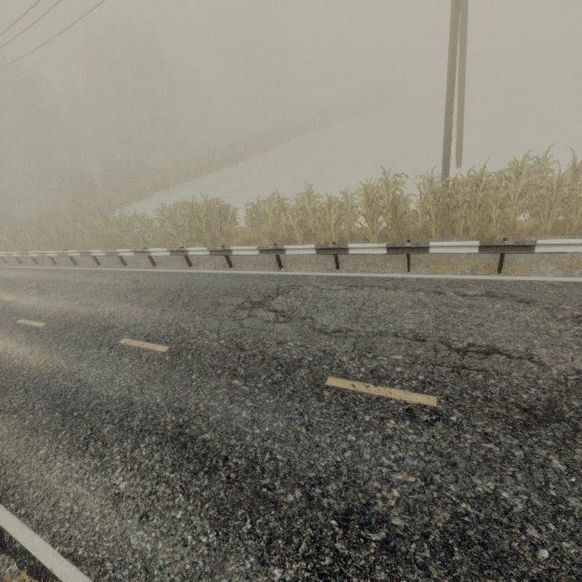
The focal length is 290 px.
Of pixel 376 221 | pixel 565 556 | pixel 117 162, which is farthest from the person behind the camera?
pixel 117 162

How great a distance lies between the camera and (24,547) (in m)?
4.28

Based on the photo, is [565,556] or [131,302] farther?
[131,302]

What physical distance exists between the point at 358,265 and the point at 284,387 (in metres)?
4.70

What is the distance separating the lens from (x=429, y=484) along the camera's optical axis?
3.63m

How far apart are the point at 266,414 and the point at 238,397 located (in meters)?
0.71

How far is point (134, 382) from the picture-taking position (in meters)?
6.41

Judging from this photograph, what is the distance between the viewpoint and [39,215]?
946 inches

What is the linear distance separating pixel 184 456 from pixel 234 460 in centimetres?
91

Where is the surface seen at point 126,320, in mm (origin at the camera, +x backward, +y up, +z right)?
(-8672, -881, -4891)

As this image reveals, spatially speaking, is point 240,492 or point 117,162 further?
point 117,162

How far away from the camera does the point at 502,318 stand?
550cm

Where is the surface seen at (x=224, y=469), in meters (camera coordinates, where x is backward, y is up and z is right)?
(-4.41, -2.71, -1.01)

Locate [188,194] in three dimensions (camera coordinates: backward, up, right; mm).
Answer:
(-26547, 8835, -9333)

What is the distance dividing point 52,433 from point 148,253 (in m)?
7.28

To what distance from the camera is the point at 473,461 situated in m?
3.71

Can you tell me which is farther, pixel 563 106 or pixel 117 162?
pixel 117 162

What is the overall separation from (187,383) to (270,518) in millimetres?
3093

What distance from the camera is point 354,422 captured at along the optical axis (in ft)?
14.8

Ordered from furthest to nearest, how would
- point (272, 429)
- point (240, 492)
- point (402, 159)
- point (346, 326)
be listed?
point (402, 159)
point (346, 326)
point (272, 429)
point (240, 492)

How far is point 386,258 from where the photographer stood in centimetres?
861
